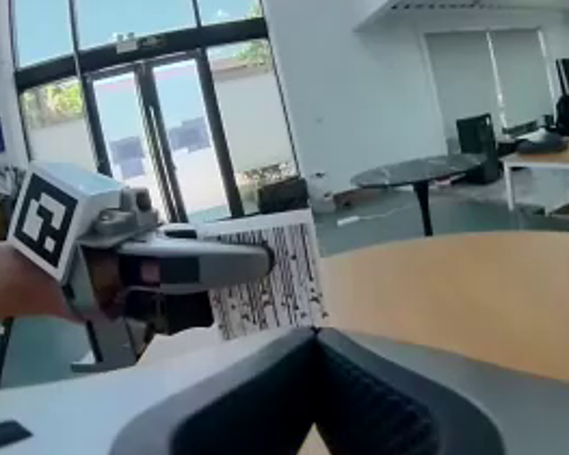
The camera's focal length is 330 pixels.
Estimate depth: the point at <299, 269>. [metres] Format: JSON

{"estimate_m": 0.23}

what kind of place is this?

Indoors, an office or lab-like room

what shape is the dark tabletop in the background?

Round

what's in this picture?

A wrist-camera view of dark gripper fingers in front, with a hand-held device carrying a black and white square marker and a sheet with black printed markings beside it, in a room with tables and tall glass doors.

